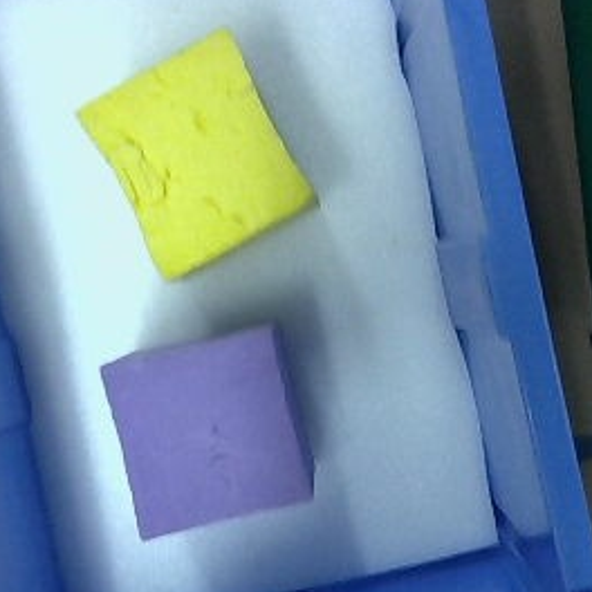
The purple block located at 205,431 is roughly 58 millimetres across.
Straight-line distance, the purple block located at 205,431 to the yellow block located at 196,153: 91 millimetres.
